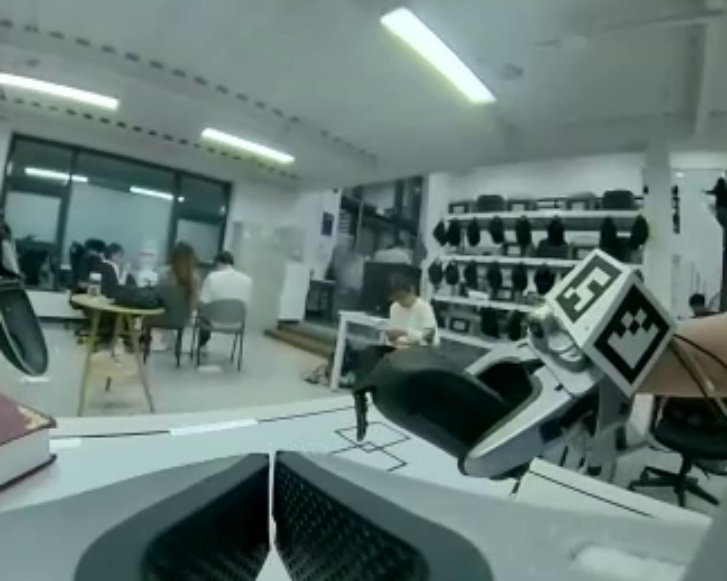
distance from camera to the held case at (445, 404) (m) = 0.25
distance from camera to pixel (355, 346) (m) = 3.41
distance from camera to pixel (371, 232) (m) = 5.30
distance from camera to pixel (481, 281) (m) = 3.40
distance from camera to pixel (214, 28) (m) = 2.04
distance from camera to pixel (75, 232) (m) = 3.59
